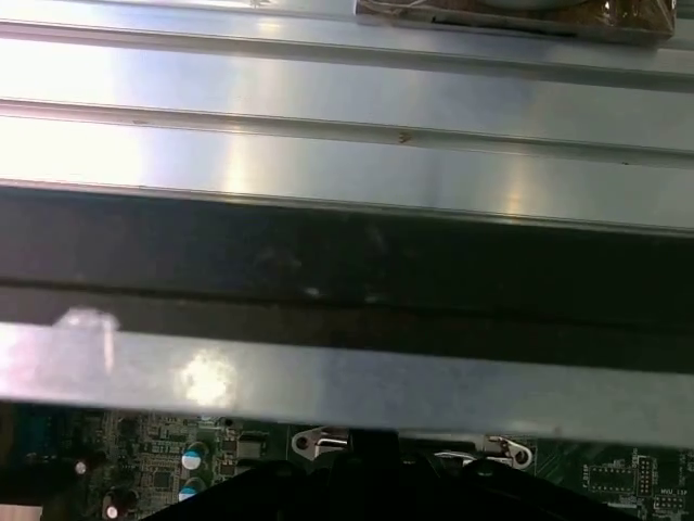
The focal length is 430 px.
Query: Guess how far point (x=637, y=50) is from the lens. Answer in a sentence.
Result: Point (x=637, y=50) sits 8.6 inches from the camera.
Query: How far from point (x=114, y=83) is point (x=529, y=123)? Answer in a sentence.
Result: A string stretched from point (x=529, y=123) to point (x=114, y=83) would measure 8.3 inches.
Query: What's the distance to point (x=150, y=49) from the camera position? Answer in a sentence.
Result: Point (x=150, y=49) lies at roughly 8.5 inches from the camera.
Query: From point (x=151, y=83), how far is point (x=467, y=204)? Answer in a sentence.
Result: Point (x=467, y=204) lies at a distance from point (x=151, y=83) of about 6.7 inches.
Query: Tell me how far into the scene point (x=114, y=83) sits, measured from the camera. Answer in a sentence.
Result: Point (x=114, y=83) sits 8.4 inches from the camera.
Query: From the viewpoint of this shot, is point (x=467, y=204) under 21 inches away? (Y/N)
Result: Y.
